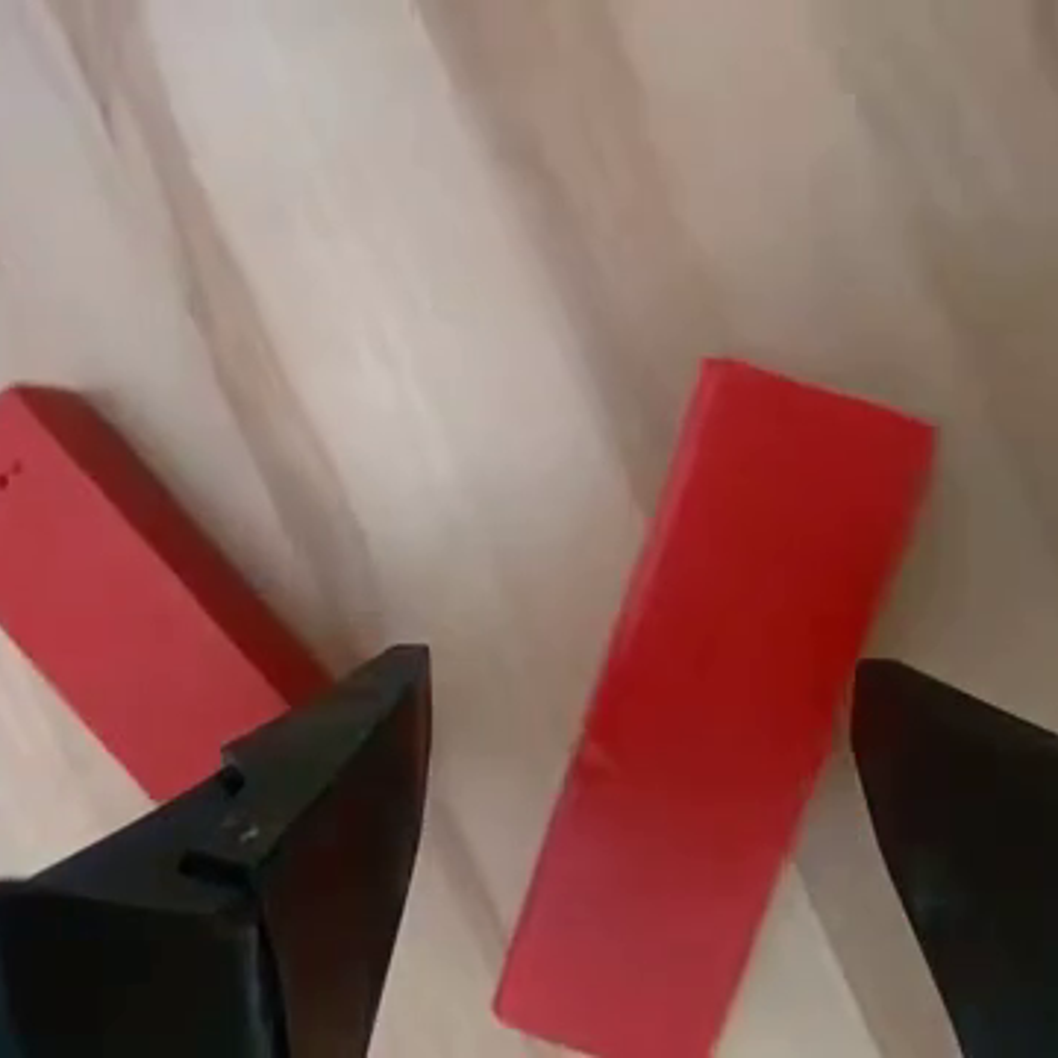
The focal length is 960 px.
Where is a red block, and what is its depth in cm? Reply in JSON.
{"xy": [803, 465], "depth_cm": 11.6}
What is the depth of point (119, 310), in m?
0.142
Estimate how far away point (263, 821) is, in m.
0.066
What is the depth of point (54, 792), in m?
0.149
